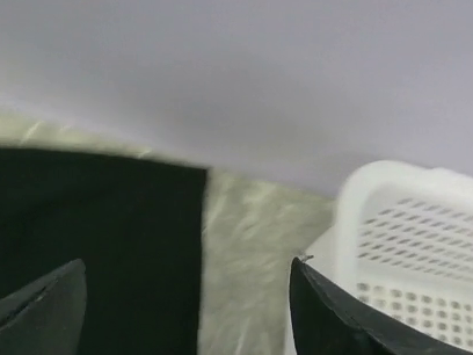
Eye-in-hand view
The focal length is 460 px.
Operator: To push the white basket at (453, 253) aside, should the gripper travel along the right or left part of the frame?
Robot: right
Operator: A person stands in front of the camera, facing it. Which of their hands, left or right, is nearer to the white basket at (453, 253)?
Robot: left
